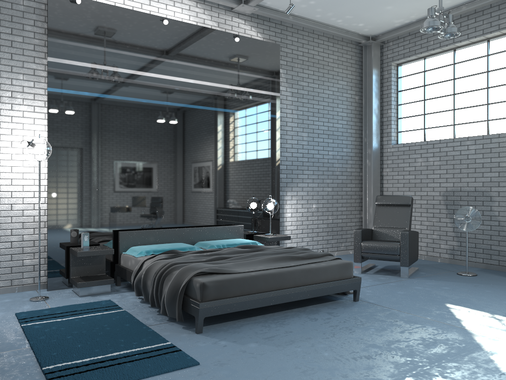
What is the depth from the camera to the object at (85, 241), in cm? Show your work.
Edge pixels: (85, 232), (85, 250)
Physical size across the line of sight: about 21.0 cm
Apparent size = 250 - 232 = 18 px
Focal length: about 440 px
Depth = focal length * physical size / apparent size = 440 * 21.0 / 18 = 513.3 cm
